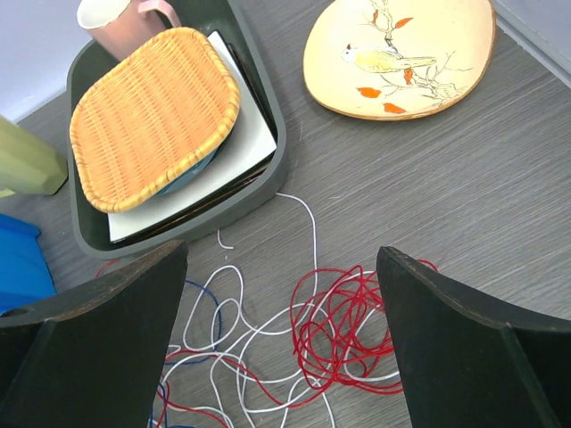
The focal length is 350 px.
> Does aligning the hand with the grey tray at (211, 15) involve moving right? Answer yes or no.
no
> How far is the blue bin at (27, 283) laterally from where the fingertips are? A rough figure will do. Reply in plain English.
Something like 294 mm to the left.
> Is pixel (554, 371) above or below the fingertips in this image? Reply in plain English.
In the image, pixel (554, 371) is below the fingertips.
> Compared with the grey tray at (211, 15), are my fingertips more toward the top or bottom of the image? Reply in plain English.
The fingertips are closer to the bottom edge than the grey tray at (211, 15).
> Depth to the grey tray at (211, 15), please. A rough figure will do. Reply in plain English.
Looks like 474 mm.
